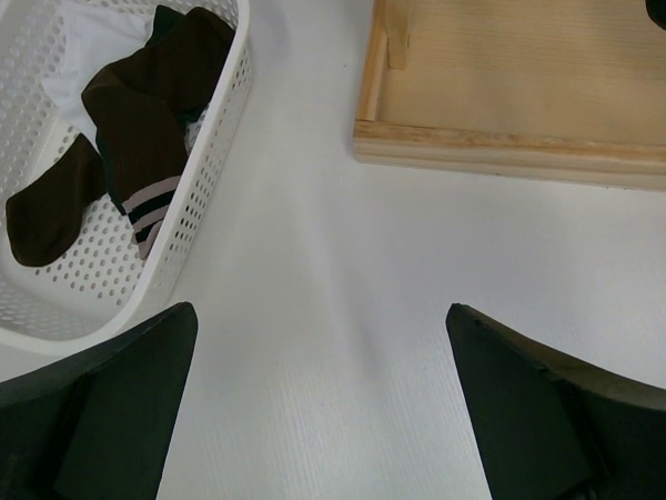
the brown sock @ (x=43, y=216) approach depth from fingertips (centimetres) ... 22.3
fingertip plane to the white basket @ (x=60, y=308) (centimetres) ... 14.5
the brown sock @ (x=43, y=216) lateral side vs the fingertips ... left
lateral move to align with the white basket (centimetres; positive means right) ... -25.5
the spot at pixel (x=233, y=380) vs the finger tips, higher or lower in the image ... lower
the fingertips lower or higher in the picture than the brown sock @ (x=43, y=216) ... lower
